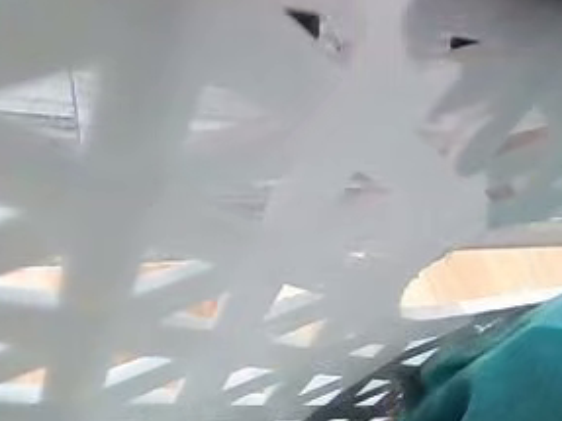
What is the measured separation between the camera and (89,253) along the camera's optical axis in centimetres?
7.8

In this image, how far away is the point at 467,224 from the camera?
0.095 meters

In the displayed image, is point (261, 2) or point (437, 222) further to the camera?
point (437, 222)

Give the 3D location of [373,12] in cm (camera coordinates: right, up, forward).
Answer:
(0.9, 2.1, 6.0)

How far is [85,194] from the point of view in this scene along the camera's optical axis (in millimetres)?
71

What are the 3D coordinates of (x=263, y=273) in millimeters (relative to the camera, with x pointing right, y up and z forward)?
(-2, -9, 90)

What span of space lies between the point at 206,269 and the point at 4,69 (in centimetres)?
3.7

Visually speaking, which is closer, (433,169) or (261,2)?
(261,2)

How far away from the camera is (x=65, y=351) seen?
0.302 feet

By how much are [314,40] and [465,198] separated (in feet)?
0.137

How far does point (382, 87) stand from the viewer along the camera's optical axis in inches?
2.66

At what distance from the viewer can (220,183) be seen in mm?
74

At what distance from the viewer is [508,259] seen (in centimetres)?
16.4

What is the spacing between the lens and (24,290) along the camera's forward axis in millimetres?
82

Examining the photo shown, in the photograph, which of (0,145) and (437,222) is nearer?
(0,145)

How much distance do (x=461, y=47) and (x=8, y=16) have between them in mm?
44

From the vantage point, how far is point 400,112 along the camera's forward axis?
0.072 m

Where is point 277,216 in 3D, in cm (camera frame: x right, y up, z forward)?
(0.0, -0.1, 8.1)
